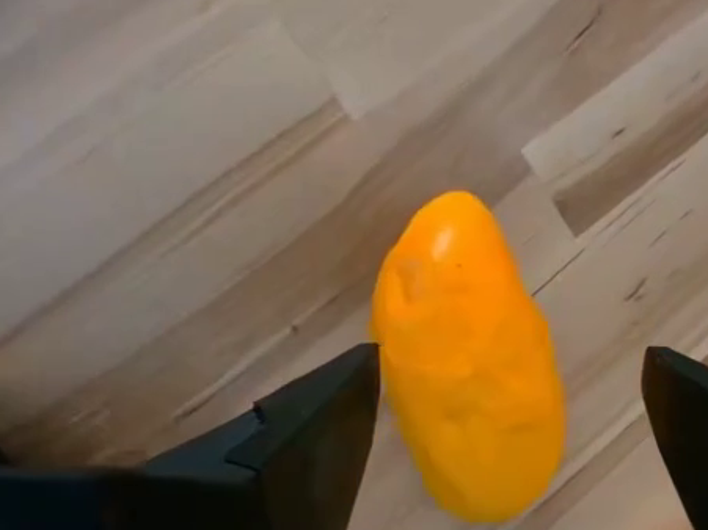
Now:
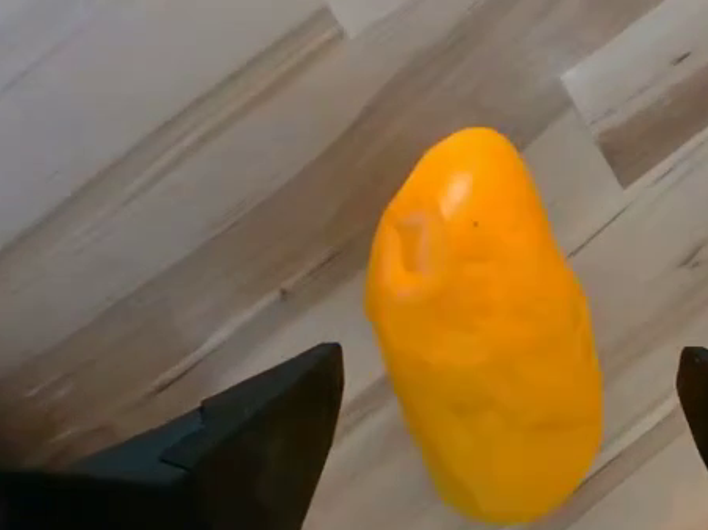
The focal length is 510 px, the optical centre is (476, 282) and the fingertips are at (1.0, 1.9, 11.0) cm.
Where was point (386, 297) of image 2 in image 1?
[388, 324]
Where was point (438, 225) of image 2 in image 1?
[430, 266]
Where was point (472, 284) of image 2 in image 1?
[457, 312]
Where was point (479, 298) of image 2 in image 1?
[463, 322]
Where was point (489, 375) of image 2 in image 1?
[473, 385]
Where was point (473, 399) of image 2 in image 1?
[461, 405]
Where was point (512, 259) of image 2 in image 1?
[488, 292]
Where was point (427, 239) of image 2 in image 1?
[421, 277]
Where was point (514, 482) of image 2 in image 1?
[496, 476]
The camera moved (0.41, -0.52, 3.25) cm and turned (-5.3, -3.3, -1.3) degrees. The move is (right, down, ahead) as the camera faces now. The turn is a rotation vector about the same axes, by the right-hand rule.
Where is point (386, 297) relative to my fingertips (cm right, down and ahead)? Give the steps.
Same point in image 1: (388, 324)
Lens distortion: small
With the camera's turn undone = (388, 324) rotated by (5.3, 3.3, 1.3) degrees = (418, 275)
Shift in x = 418 - 386 = 32 px
Pixels from centre = 418 - 476 = -58 px
Depth = (focal length · move right - pixels from centre · move ahead) / shift = (510 · 0.41 - (-58) · 3.25) / 32 = (209.1 - (-188.5)) / 32 = 397.6 / 32 = 12.4 cm
Right of the camera = (x - centre x) · depth / focal length = (386 - 476) · 12.4 / 510 = -2.2 cm
Down from the camera = (y - centre y) · depth / focal length = (297 - 282) · 12.4 / 510 = 0.4 cm
From the fingertips = (right, down, depth) - fingertips = (-2.2, 0.4, 12.4) - (1.0, 1.9, 11.0) = (-3.2, -1.5, 1.4) cm
Between the fingers? no
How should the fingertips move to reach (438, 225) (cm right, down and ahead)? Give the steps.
Same point in image 1: (430, 266)
Lens distortion: small
With the camera's turn undone = (430, 266) rotated by (5.3, 3.3, 1.3) degrees = (460, 218)
Shift in x = 460 - 438 = 22 px
Pixels from centre = 460 - 476 = -16 px
Depth = (focal length · move right - pixels from centre · move ahead) / shift = (510 · 0.41 - (-16) · 3.25) / 22 = (209.1 - (-52)) / 22 = 261.1 / 22 = 11.9 cm
Right of the camera = (x - centre x) · depth / focal length = (438 - 476) · 11.9 / 510 = -0.9 cm
Down from the camera = (y - centre y) · depth / focal length = (225 - 282) · 11.9 / 510 = -1.3 cm
From the fingertips = (right, down, depth) - fingertips = (-0.9, -1.3, 11.9) - (1.0, 1.9, 11.0) = (-1.9, -3.2, 0.9) cm
Between the fingers? no
